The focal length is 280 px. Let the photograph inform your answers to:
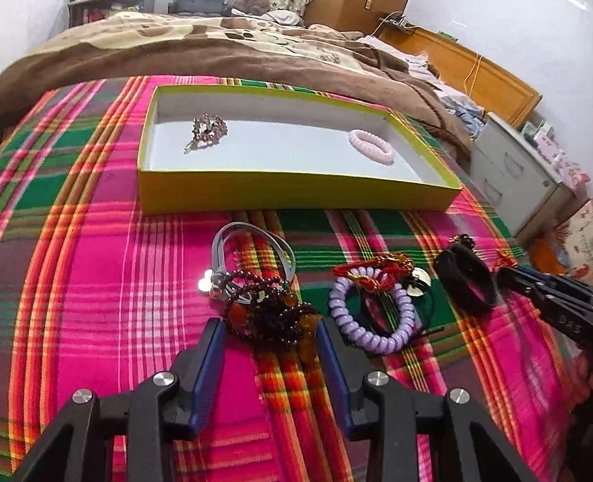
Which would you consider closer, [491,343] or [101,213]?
[101,213]

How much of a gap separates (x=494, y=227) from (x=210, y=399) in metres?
0.36

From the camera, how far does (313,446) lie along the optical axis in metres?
0.10

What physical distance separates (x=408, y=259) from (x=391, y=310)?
41 mm

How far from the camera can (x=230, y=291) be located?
12.9cm

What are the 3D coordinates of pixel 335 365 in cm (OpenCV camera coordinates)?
(1.4, 4.1, 8.6)

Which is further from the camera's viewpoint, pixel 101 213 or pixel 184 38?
pixel 184 38

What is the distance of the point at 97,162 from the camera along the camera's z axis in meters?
0.17

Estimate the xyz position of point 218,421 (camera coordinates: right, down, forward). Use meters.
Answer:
(-0.031, 0.076, 0.098)

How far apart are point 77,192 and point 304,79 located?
68.7 centimetres

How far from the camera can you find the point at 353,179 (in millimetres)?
186

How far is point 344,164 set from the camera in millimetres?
256

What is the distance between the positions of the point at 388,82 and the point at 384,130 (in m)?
0.73

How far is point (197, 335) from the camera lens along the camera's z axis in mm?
120

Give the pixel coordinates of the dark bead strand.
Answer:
(276, 314)

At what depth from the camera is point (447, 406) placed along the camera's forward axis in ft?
0.21

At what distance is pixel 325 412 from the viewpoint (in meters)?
0.11

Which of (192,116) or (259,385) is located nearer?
(259,385)

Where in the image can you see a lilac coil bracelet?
[372, 312]
